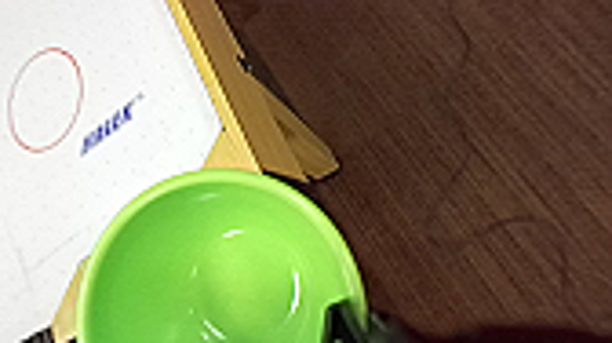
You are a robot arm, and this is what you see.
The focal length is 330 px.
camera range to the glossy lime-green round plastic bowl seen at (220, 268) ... 8 inches.
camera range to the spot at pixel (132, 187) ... 12 inches.
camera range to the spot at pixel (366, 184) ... 40 inches.
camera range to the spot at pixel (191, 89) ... 12 inches.
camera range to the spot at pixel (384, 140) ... 40 inches.
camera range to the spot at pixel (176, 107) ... 12 inches.
